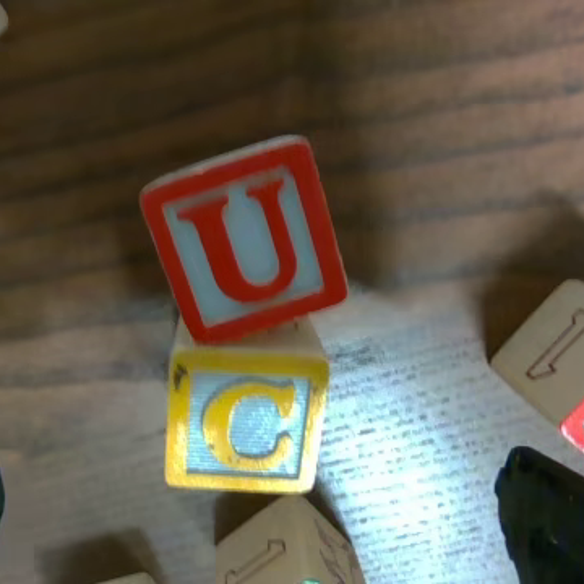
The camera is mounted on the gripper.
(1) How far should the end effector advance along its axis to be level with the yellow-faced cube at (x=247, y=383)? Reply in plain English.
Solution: Along the gripper's pointing direction, the yellow-faced cube at (x=247, y=383) lies ahead of the fingertips by 0.010 meters.
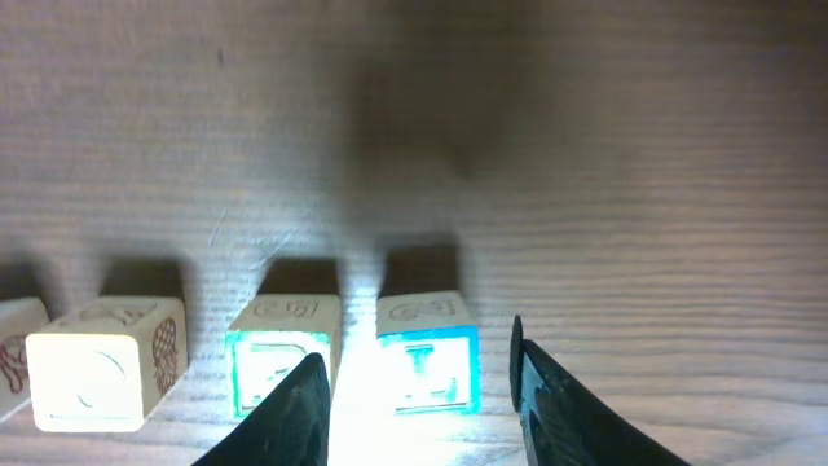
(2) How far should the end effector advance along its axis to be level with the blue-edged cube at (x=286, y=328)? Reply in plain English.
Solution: Along the gripper's pointing direction, the blue-edged cube at (x=286, y=328) lies ahead of the fingertips by 0.028 meters.
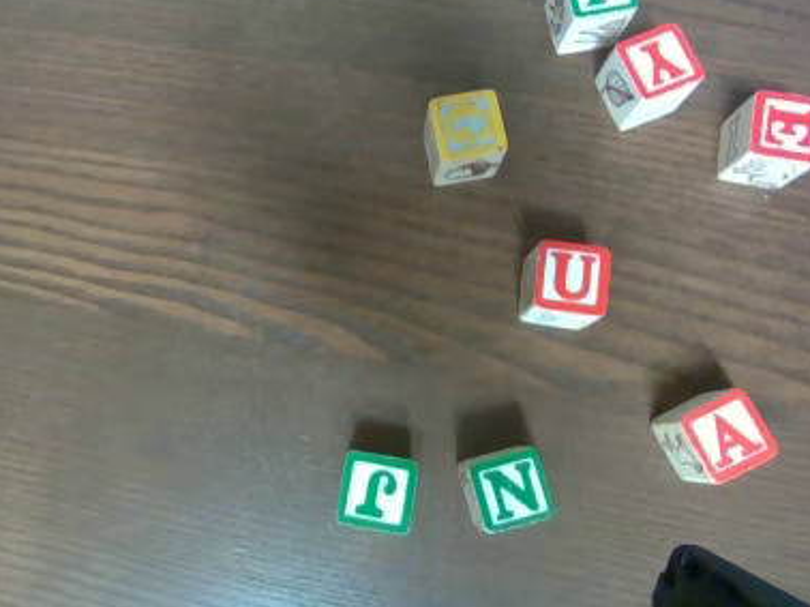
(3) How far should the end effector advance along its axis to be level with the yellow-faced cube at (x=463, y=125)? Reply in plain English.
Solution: Along the gripper's pointing direction, the yellow-faced cube at (x=463, y=125) lies ahead of the fingertips by 0.248 meters.
